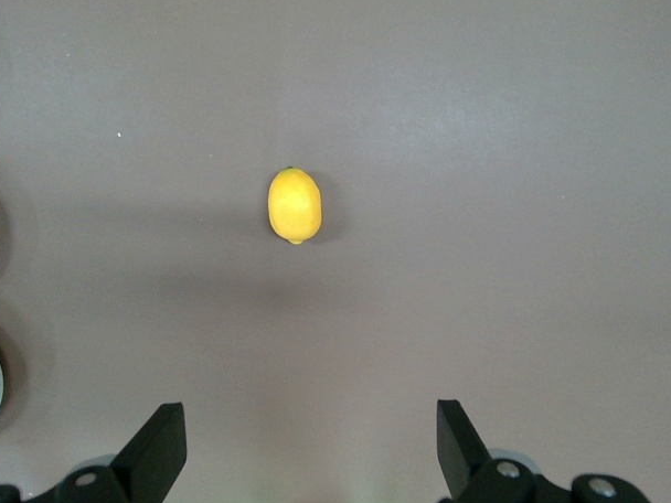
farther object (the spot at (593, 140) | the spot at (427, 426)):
the spot at (427, 426)
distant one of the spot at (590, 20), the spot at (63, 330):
the spot at (63, 330)
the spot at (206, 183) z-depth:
54.8 cm
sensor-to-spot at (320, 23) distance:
50.0 cm
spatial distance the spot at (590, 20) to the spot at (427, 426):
55.3 cm
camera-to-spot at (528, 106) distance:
50.7 cm
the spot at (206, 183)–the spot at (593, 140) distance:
48.1 cm
